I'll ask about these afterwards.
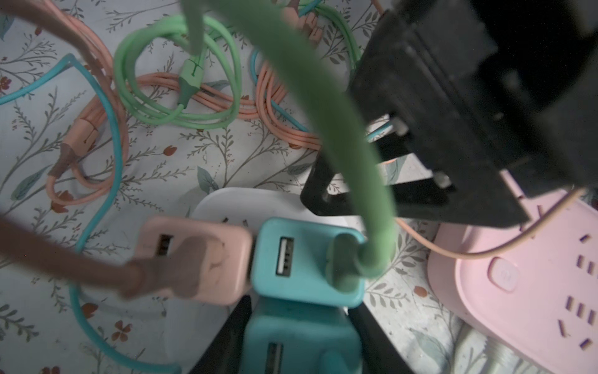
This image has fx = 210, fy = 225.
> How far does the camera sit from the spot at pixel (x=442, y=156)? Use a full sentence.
The distance between the lens and the spot at pixel (x=442, y=156) is 2.4 inches.
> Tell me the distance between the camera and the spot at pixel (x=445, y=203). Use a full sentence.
The z-distance from the camera to the spot at pixel (x=445, y=203) is 2.9 inches.
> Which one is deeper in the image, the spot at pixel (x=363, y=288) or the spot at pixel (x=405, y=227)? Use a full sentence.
In terms of distance to the camera, between the spot at pixel (x=405, y=227) and the spot at pixel (x=363, y=288) the larger belongs to the spot at pixel (x=405, y=227).
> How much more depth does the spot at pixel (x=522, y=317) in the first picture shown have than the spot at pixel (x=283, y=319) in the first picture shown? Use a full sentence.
Taking the spot at pixel (x=283, y=319) in the first picture shown as the reference, the spot at pixel (x=522, y=317) in the first picture shown is farther away by 1.9 inches.
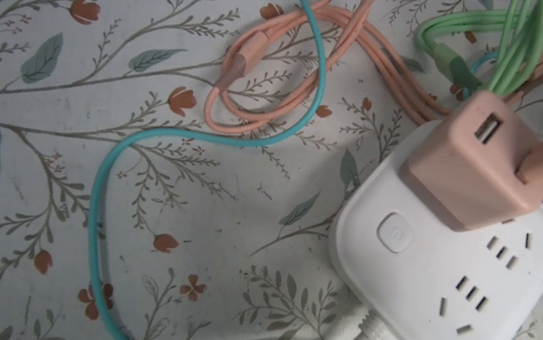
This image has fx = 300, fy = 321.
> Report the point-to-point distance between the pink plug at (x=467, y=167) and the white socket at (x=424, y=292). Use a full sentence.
A straight line from the pink plug at (x=467, y=167) to the white socket at (x=424, y=292) would be 2.4 inches long.
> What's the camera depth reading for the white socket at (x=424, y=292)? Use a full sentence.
From the look of it, the white socket at (x=424, y=292) is 4.9 inches from the camera.
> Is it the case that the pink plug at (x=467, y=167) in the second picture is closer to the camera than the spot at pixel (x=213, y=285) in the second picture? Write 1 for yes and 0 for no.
1
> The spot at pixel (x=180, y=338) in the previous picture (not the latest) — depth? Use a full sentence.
The camera depth at the spot at pixel (x=180, y=338) in the previous picture (not the latest) is 5.2 inches.
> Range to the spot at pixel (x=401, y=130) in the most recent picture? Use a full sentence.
Measured from the camera, the spot at pixel (x=401, y=130) in the most recent picture is 7.0 inches away.
